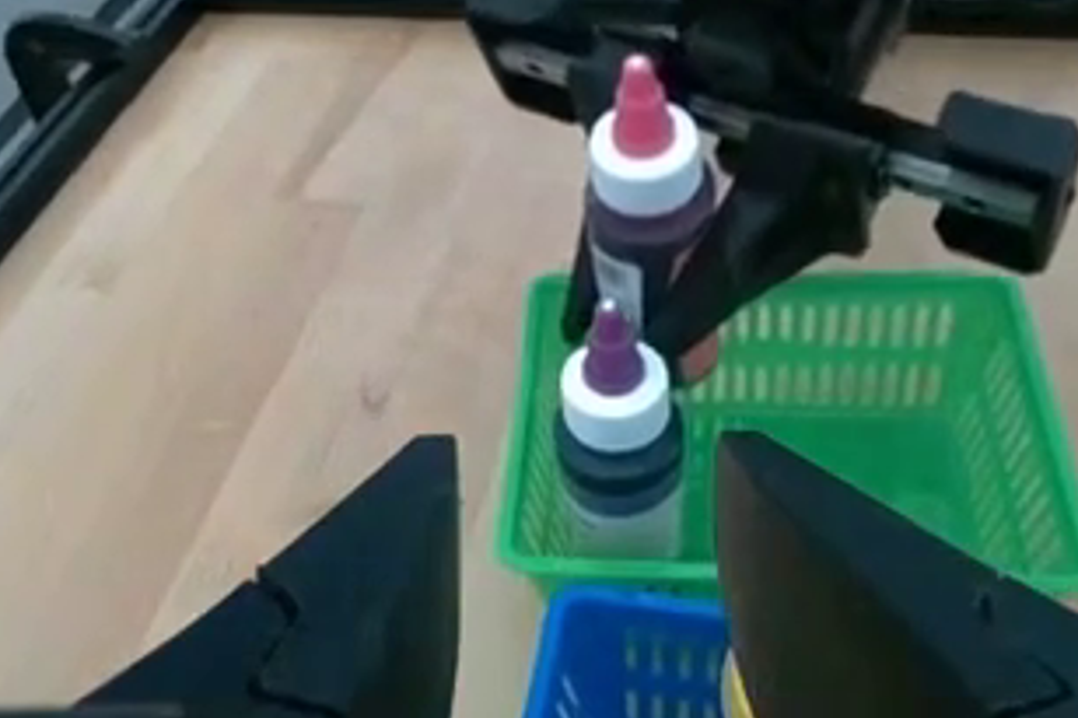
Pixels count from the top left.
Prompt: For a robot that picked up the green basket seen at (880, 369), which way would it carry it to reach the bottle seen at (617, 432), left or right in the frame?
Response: left

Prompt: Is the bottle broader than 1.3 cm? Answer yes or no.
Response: yes

